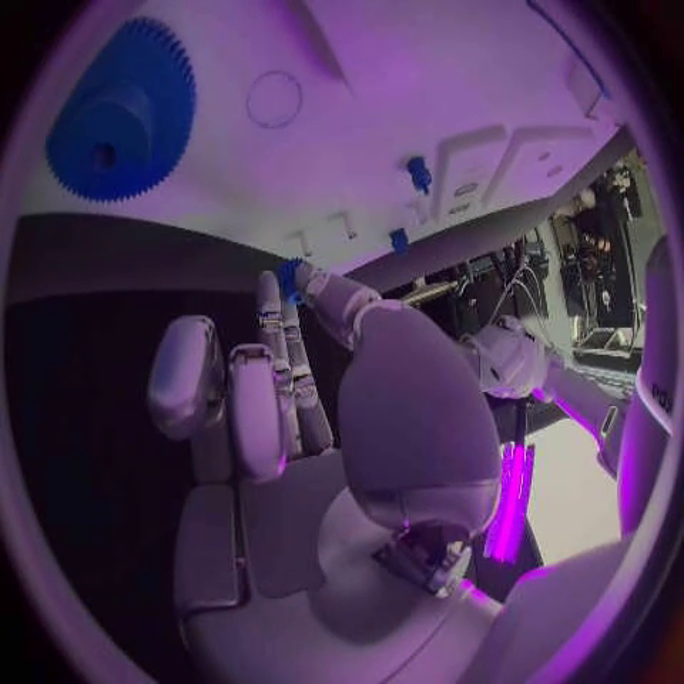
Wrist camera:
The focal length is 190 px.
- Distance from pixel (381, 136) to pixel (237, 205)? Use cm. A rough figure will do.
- 9 centimetres or so.
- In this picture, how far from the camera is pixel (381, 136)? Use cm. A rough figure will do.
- 9 centimetres or so.
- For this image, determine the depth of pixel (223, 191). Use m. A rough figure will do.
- Estimated at 0.09 metres.
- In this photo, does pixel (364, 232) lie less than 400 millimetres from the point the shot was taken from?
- Yep.
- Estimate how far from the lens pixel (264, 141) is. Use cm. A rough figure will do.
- Looks like 7 centimetres.
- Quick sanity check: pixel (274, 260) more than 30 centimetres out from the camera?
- Nope.
